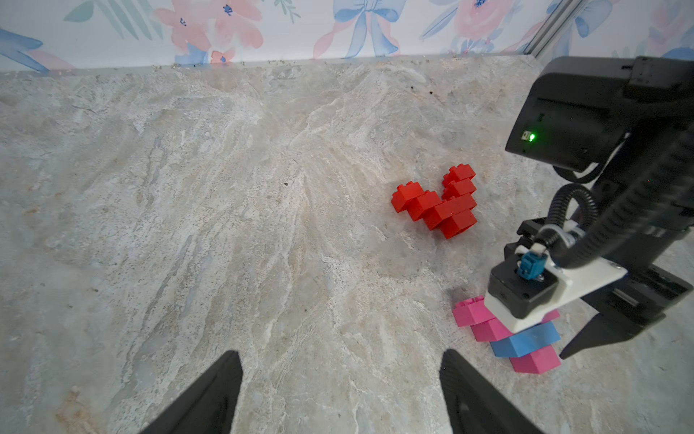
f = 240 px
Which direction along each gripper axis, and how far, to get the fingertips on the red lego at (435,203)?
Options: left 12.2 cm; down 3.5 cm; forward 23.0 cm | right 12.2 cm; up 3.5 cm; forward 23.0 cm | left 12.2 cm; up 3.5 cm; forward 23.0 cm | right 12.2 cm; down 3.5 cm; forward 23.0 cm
right 12.2 cm; down 3.5 cm; forward 23.0 cm
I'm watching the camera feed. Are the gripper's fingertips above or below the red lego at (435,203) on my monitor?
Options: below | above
below
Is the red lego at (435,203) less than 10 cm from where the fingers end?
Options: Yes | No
No
